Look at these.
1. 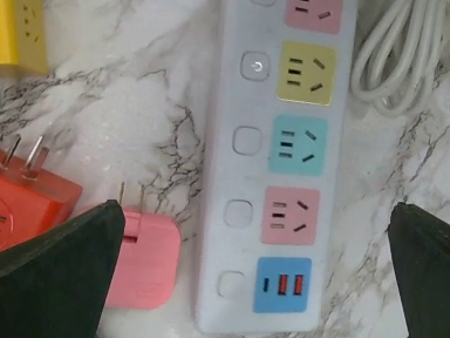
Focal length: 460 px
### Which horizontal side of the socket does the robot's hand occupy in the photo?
left

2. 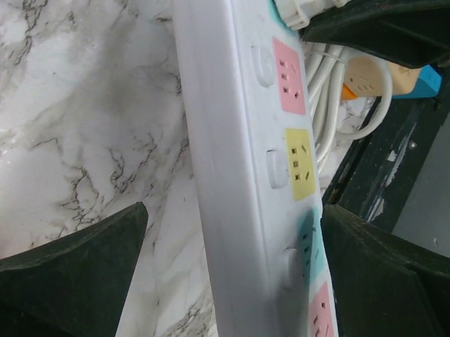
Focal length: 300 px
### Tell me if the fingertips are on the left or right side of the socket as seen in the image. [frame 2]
left

